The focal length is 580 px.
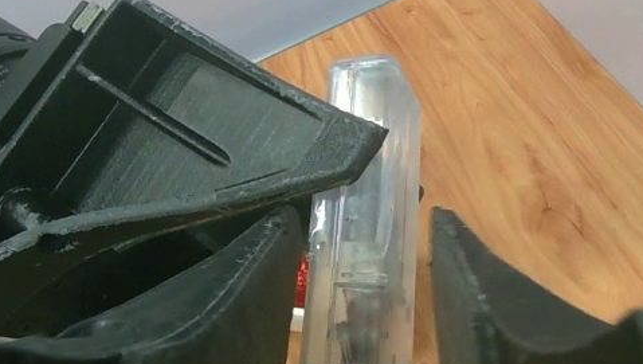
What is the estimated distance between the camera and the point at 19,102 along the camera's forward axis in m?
0.16

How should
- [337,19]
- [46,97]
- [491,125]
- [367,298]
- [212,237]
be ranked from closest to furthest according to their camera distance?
[367,298], [46,97], [212,237], [491,125], [337,19]

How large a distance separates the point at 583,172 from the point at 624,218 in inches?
2.58

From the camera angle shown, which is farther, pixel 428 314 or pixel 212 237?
pixel 428 314

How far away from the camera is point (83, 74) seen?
0.504 ft

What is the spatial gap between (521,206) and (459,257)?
0.51 meters

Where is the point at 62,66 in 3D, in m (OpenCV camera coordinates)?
(-0.071, -0.032, 0.166)

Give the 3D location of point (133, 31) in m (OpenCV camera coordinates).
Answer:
(-0.049, -0.040, 0.158)

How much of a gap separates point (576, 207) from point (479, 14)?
33.2 cm

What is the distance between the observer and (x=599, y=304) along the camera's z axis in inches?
19.47

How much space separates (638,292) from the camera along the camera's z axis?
487 millimetres

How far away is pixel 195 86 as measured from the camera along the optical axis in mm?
156

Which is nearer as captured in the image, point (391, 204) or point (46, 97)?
point (391, 204)

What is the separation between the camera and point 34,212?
0.15m

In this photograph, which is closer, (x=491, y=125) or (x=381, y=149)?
(x=381, y=149)

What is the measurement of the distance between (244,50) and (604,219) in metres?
0.61

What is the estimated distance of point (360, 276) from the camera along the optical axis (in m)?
0.12

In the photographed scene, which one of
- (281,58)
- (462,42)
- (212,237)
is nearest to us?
(212,237)

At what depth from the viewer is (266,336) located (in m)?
0.11

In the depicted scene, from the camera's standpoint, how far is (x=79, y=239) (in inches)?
5.75

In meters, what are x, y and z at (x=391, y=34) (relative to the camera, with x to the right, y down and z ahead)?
(0.100, -0.208, 0.798)

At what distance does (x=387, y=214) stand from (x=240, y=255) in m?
0.04

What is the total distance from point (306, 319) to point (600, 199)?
507 millimetres
